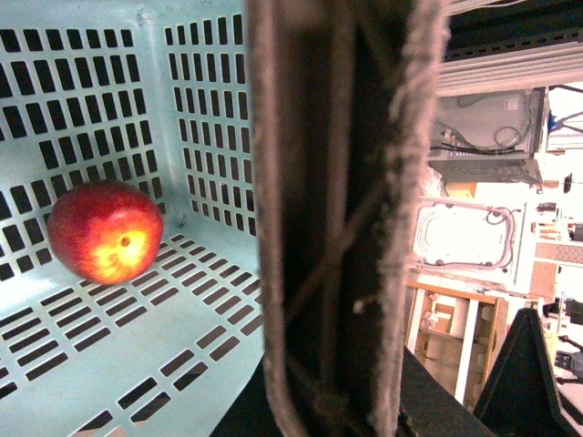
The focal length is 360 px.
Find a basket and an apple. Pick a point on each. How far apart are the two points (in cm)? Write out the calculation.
Basket: pixel (128, 91), depth ≈ 29.2 cm
Apple: pixel (106, 227), depth ≈ 24.4 cm
Offset in the image plane ≈ 10.9 cm
Depth offset = 29.2 - 24.4 = 4.8 cm
Straight-line distance = √(offset in the image plane² + depth offset²) = √(10.9² + 4.8²) = 11.9 cm
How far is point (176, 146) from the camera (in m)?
0.325
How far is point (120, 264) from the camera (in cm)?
25.4
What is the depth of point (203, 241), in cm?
34.6
